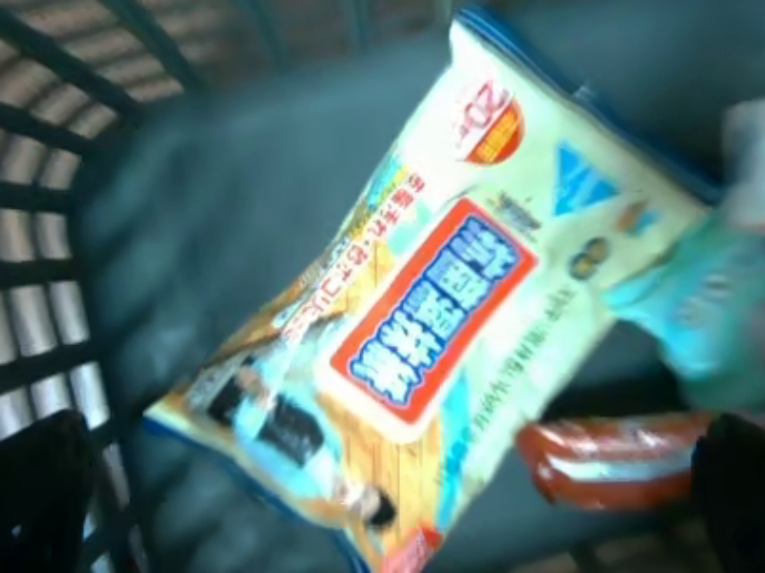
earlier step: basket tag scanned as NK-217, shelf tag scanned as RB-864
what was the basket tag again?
NK-217
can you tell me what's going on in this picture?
a pale packet with a red and blue label lies in a dark slotted basket next to a shiny red item and a blurry teal one, with dark gripper fingers at the edges.
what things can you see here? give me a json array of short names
["pale wipes-style packet with a red and blue label", "red shiny wrapped item", "teal and white blurry item", "dark slotted basket", "black gripper fingers"]
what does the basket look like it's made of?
dark plastic
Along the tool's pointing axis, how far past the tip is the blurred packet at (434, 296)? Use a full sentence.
Measured along the approach axis, the fingertips are short of the blurred packet at (434, 296) by 13.6 centimetres.
